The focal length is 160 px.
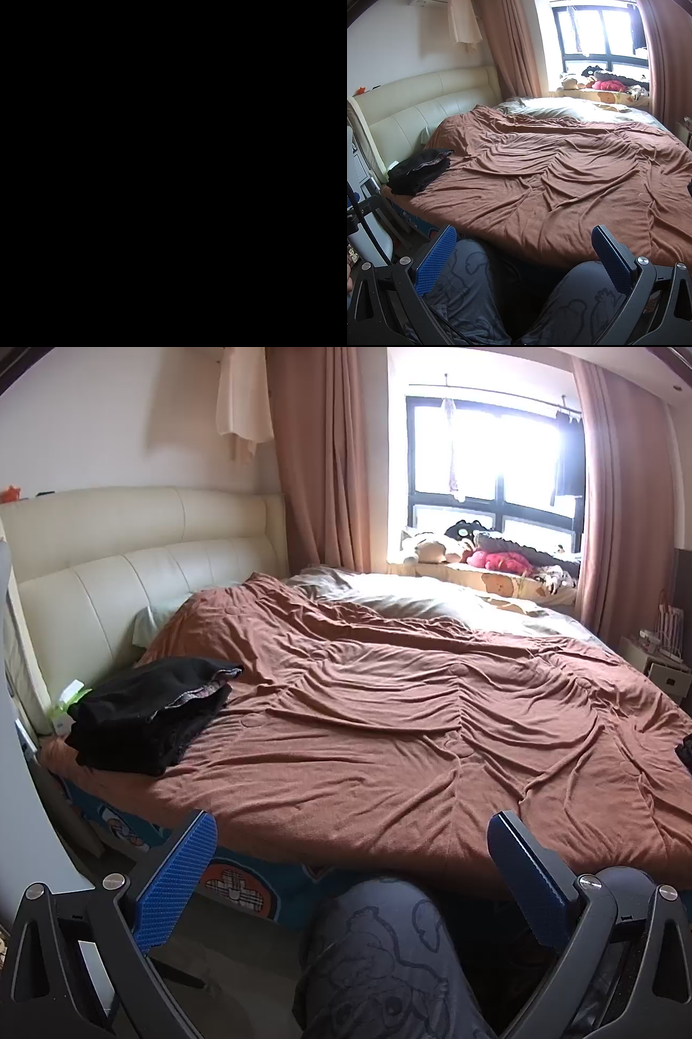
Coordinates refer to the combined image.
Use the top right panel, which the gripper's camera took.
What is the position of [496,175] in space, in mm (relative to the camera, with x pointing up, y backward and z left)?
(-11, -655, 92)

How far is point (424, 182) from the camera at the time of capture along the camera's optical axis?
22.96 inches

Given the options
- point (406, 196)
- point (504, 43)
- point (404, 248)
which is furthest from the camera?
point (504, 43)

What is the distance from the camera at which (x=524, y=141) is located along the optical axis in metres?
0.898

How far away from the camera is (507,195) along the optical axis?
547mm

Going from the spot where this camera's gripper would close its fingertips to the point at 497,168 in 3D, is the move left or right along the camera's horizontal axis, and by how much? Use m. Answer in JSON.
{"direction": "left", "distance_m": 0.098}

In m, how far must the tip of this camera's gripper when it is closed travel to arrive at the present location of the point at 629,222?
0.357

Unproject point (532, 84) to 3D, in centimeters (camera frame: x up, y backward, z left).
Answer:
(100.6, -168.7, -13.8)

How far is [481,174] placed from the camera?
2.252 ft

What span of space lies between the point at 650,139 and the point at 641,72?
2035 mm

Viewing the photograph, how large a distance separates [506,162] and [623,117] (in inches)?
41.37

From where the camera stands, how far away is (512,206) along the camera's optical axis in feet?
1.609

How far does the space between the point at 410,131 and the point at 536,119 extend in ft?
2.999

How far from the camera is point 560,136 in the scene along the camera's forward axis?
0.857 meters

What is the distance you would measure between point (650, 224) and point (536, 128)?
840 millimetres

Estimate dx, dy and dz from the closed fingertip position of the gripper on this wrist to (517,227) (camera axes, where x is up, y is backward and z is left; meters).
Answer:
(-0.100, -0.284, 0.009)

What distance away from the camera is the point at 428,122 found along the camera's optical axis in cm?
106.4

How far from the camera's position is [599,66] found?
6.374 ft

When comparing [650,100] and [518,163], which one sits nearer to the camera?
[518,163]

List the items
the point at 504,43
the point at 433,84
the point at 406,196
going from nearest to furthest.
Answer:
the point at 406,196
the point at 433,84
the point at 504,43

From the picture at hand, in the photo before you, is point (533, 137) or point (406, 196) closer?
point (406, 196)

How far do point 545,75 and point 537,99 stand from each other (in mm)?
423

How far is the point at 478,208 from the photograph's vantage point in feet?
1.627

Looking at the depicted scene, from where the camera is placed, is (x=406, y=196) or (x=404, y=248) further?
(x=404, y=248)

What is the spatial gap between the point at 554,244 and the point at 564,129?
73.7cm

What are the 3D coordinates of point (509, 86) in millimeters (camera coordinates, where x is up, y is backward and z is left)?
(1014, -1755, 128)

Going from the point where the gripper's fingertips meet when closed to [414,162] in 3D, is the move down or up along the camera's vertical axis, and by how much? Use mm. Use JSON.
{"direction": "up", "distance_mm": 90}
